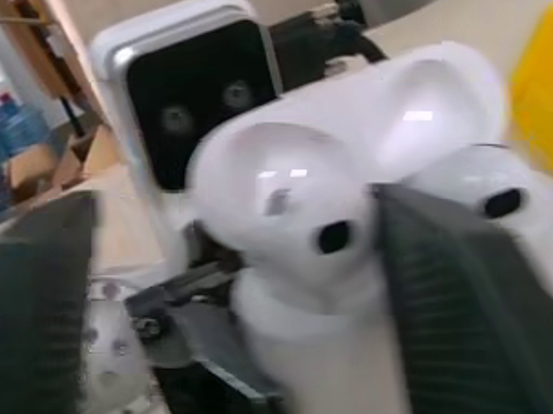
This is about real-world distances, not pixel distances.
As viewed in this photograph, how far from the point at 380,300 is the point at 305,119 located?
30mm

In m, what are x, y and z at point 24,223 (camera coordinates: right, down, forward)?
(-0.031, 0.002, 0.086)

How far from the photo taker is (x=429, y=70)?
0.376 feet

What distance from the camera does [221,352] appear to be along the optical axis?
14.8 centimetres

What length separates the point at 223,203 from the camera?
106 mm

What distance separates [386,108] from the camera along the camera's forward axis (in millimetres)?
114

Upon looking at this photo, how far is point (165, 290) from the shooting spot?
18.5 cm

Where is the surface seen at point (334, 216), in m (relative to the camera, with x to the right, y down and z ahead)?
(0.008, 0.001, 0.104)

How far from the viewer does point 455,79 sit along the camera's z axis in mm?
114

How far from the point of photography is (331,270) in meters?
0.108

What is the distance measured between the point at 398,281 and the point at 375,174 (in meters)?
0.022

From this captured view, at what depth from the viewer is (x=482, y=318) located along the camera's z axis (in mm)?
72

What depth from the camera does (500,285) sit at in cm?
7.4

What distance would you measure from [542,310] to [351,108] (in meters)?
0.049

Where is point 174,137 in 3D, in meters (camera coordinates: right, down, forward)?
(-0.029, -0.020, 0.202)

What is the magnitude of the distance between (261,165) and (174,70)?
9.7 cm

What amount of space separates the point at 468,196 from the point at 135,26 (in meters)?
0.128
